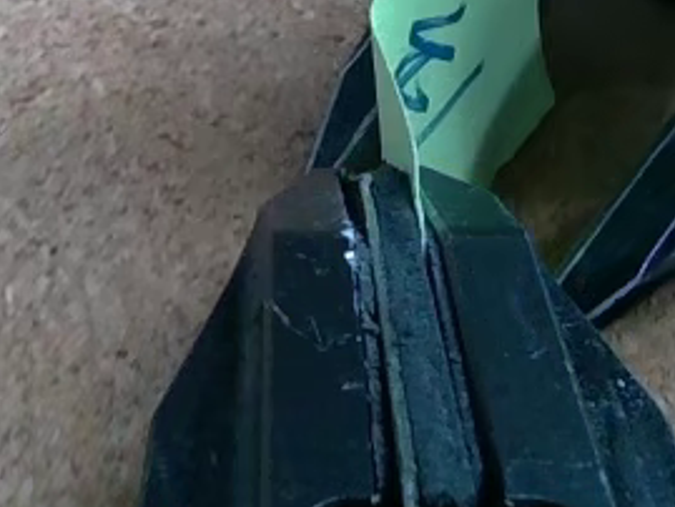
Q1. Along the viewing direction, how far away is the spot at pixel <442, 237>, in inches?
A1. 3 in

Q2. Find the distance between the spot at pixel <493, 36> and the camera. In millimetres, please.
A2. 120 mm

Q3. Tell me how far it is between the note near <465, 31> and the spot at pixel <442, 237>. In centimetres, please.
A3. 4 cm

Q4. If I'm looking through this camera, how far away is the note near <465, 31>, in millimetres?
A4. 114 mm

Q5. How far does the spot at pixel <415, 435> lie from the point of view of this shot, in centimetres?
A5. 6 cm

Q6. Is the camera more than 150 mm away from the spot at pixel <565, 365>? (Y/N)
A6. N

